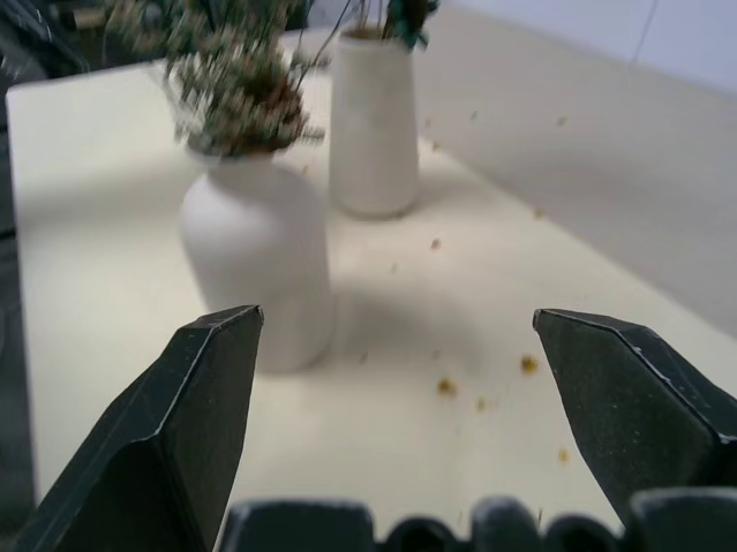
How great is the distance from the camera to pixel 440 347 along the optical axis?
0.30 meters

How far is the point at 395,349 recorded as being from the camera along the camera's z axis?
29.4cm

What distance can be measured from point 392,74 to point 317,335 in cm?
19.2

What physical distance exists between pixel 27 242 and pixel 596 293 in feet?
1.51

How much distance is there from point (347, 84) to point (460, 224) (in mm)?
148

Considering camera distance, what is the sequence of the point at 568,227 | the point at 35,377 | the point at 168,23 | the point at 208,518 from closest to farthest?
the point at 208,518 < the point at 168,23 < the point at 35,377 < the point at 568,227

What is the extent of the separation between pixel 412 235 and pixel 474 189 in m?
0.10

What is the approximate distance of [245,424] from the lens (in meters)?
0.09

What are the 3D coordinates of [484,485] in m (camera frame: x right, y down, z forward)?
(0.059, 0.107, 0.230)

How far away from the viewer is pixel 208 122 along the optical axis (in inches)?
7.36

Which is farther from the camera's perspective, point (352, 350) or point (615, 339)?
point (352, 350)

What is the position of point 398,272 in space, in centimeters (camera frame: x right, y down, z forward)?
(2.3, -0.3, 34.7)

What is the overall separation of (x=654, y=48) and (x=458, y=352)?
606mm

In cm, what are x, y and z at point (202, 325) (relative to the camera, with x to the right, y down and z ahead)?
(-2.8, 0.8, 7.7)

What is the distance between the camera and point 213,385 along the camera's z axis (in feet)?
0.23

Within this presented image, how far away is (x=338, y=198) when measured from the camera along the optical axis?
1.292 ft

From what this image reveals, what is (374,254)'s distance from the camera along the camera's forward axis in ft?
1.19

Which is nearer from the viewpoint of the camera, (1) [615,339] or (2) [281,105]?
(1) [615,339]

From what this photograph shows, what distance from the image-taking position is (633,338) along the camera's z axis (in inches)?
2.93

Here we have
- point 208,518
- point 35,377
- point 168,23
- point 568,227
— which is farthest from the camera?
point 568,227

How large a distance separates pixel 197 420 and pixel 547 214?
39.2 centimetres

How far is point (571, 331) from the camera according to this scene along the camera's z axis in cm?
9.0
